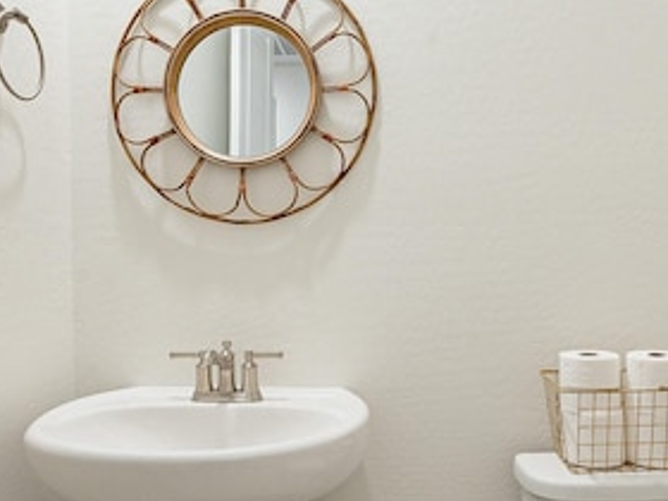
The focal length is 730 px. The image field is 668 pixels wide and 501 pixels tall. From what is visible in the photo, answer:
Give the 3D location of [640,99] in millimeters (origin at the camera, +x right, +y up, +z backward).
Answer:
(627, 308, -1449)

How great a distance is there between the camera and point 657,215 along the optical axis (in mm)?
1432

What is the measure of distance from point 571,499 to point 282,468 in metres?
0.52

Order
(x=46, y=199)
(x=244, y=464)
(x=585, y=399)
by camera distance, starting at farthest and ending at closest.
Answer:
(x=46, y=199) > (x=585, y=399) > (x=244, y=464)

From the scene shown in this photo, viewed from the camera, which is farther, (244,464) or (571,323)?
(571,323)

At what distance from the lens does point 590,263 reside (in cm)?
144

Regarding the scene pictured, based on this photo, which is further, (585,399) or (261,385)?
(261,385)

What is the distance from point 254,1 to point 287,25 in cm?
9

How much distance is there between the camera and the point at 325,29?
1547 mm

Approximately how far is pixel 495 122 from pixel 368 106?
0.26 m

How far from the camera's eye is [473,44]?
1500 millimetres

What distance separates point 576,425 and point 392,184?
0.60 m

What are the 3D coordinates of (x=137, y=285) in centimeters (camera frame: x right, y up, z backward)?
(-40, -8, -158)

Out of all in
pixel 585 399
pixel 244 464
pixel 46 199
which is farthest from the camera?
pixel 46 199

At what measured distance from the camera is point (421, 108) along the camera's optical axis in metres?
1.51

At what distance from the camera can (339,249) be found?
1.52 m

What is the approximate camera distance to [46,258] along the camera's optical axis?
1505 millimetres

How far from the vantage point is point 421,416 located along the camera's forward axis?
1.49 meters

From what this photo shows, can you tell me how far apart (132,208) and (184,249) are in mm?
138

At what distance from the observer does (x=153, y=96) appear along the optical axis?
63.1 inches

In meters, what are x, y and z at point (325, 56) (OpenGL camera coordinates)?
(-0.01, 0.39, -1.54)

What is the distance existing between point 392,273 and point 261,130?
401 mm
